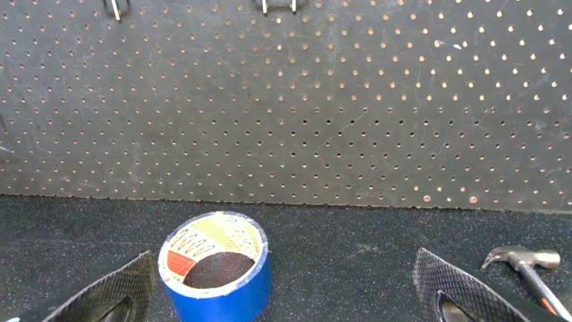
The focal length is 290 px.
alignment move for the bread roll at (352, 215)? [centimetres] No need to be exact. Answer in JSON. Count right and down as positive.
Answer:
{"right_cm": null, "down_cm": null}
